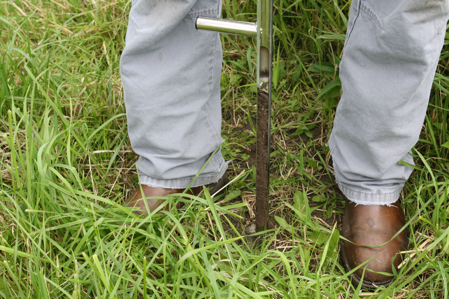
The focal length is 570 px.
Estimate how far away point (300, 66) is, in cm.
140.2
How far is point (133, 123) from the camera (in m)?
1.108
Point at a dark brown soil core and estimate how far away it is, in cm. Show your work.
Pixel: (262, 161)
Edges: (261, 229), (262, 91)
Size in pixels = √((262 − 261)² + (229 − 91)²) = 138 px
True size ≈ 24.7 cm
Distance = focal length × true size / size in pixels = 570 × 24.7 / 138 = 102.0 cm
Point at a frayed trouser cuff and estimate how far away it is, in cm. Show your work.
Pixel: (183, 180)
Edges: (140, 183), (224, 174)
Size in pixels = √((224 − 140)² + (183 − 174)²) = 84 px
True size ≈ 16.9 cm
Distance = focal length × true size / size in pixels = 570 × 16.9 / 84 = 114.7 cm
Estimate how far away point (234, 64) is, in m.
1.490
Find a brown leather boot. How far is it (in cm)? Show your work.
Pixel: (164, 192)
Edges: (124, 205), (228, 180)
Size in pixels = √((228 − 124)² + (205 − 180)²) = 107 px
True size ≈ 21.3 cm
Distance = focal length × true size / size in pixels = 570 × 21.3 / 107 = 113.5 cm
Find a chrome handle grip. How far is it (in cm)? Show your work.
Pixel: (226, 26)
Edges: (195, 21), (256, 30)
Size in pixels = √((256 − 195)² + (30 − 21)²) = 62 px
True size ≈ 9.8 cm
Distance = focal length × true size / size in pixels = 570 × 9.8 / 62 = 90.1 cm
